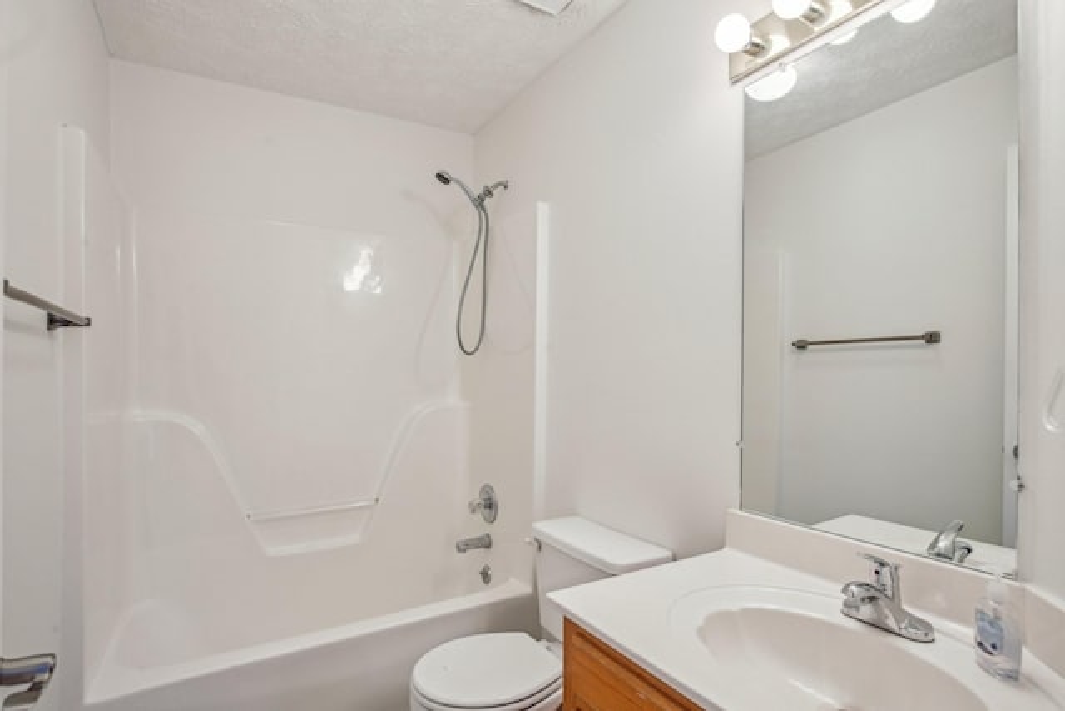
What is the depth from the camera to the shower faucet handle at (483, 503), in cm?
241.8
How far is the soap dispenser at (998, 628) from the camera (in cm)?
80.9
